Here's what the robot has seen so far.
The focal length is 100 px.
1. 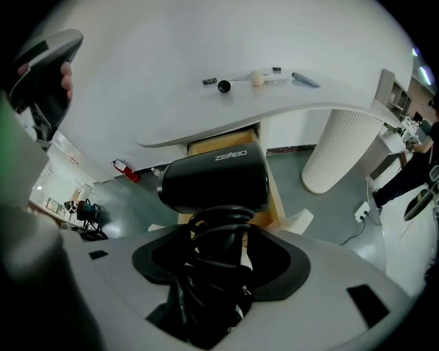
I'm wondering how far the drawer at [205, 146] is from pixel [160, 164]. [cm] 112.0 cm
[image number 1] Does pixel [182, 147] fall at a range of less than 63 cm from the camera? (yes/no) yes
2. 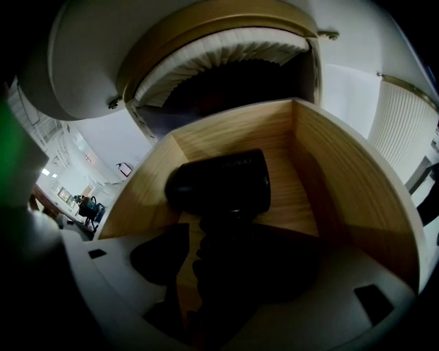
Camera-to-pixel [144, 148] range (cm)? 88.2 cm
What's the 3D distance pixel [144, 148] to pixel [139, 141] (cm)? 8.3 cm
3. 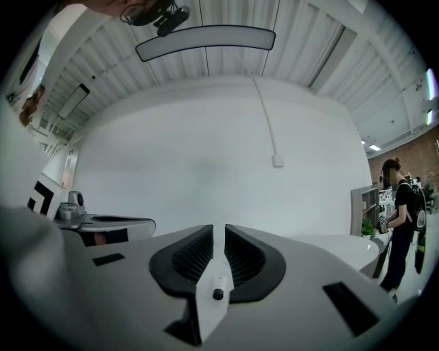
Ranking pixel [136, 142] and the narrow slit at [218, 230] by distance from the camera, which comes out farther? pixel [136, 142]
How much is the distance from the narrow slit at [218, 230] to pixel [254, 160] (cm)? 58.4 cm
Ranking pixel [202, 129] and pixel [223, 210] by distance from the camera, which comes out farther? pixel [202, 129]
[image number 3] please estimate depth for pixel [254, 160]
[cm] 77.4 cm
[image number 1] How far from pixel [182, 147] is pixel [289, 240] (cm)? 35.5 cm
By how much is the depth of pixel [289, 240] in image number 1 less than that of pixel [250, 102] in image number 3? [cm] 84.6 cm
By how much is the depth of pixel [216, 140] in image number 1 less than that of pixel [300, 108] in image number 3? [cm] 56.5 cm
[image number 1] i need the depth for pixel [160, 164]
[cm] 121.7 cm
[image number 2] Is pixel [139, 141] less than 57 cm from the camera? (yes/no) no
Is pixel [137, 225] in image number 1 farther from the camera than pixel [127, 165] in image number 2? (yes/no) no
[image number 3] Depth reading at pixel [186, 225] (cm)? 68.3 cm
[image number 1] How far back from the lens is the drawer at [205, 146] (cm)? 34.2 cm
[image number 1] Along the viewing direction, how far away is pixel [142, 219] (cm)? 98.8 cm
